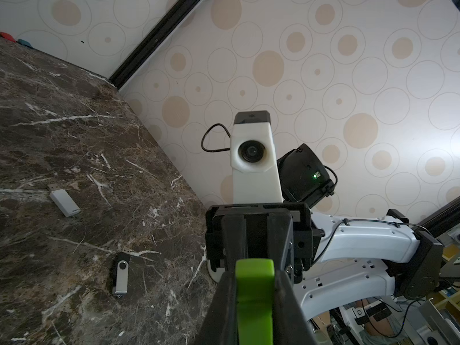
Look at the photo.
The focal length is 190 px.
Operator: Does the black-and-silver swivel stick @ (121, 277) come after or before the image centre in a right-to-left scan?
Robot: after
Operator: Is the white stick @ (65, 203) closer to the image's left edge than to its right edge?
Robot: yes
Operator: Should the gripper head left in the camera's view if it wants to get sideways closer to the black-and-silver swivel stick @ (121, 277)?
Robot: yes
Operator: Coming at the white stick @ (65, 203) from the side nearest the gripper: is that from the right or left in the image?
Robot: right
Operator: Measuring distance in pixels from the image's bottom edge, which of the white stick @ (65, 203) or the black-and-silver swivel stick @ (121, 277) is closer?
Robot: the black-and-silver swivel stick
